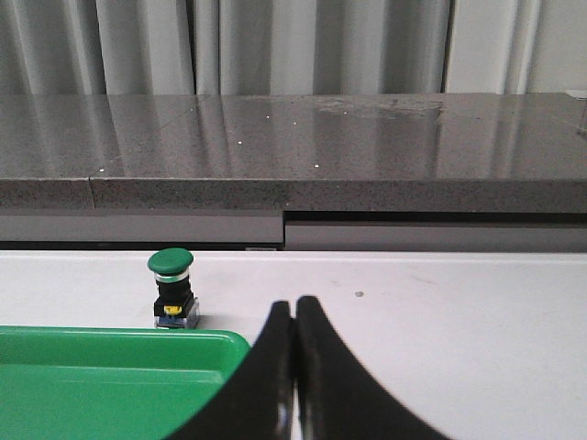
> Swinging the camera right or left would put the green tray near column 108, row 384 closer to the centre of view. Which is it? Format: JSON
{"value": "left"}
> If the green button near column 171, row 260 were pushed directly away from the centre of the photo, which way would it move in the image, left or right? Format: JSON
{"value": "left"}
> Suppose a hand presses on the camera-view right side of the green button near column 171, row 260 and shoves it sideways; will the green button near column 171, row 260 go away from the gripper or toward the gripper? Format: JSON
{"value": "away from the gripper"}
